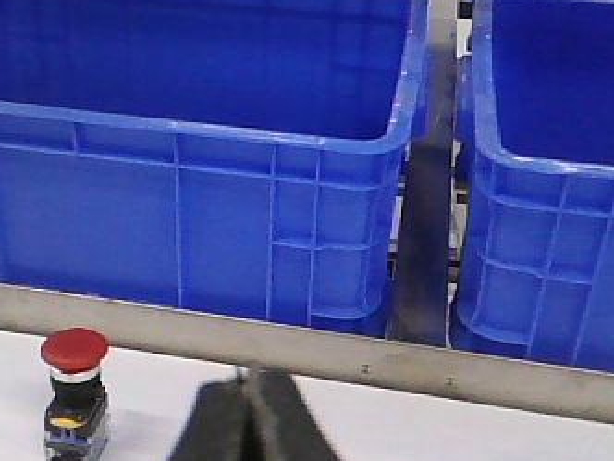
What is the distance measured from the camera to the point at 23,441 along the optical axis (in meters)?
0.548

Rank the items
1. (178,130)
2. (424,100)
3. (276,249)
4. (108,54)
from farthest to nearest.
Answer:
1. (108,54)
2. (424,100)
3. (276,249)
4. (178,130)

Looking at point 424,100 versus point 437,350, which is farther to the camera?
point 424,100

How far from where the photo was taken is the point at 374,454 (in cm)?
56.3

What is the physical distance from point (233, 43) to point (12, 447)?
1.444 feet

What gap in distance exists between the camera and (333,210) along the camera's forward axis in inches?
22.71

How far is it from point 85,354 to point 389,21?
0.443 meters

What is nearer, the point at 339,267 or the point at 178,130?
the point at 178,130

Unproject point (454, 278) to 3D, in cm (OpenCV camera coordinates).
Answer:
(10.6, 3.5, 67.8)

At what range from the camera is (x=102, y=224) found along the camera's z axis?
615 mm

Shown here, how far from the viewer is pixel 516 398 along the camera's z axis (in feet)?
2.026

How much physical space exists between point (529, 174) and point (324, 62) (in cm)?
33.8

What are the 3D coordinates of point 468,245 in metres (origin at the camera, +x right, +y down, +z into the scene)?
(0.106, 0.009, 0.613)

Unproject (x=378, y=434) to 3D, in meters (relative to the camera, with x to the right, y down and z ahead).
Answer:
(0.044, 0.127, 0.582)

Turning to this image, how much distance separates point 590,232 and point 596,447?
0.446ft

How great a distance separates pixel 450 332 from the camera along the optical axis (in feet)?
2.074

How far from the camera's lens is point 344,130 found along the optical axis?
0.865 m

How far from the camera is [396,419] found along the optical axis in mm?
597

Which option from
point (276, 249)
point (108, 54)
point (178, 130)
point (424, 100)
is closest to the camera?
point (178, 130)

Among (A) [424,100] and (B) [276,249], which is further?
(A) [424,100]

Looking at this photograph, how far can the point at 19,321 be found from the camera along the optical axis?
2.155 ft

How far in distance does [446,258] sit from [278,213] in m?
0.171

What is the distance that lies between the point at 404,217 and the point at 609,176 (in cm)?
23.4
